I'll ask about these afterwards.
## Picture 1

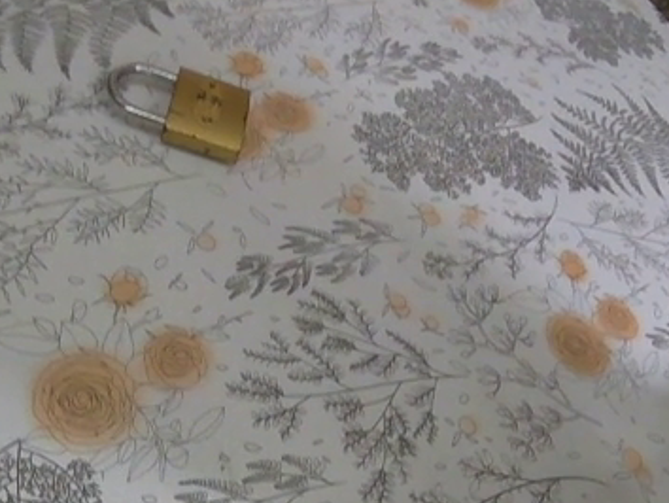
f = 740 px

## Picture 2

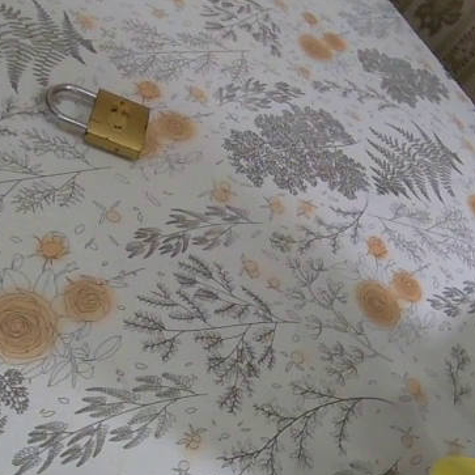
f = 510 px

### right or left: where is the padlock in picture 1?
left

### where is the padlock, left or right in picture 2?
left

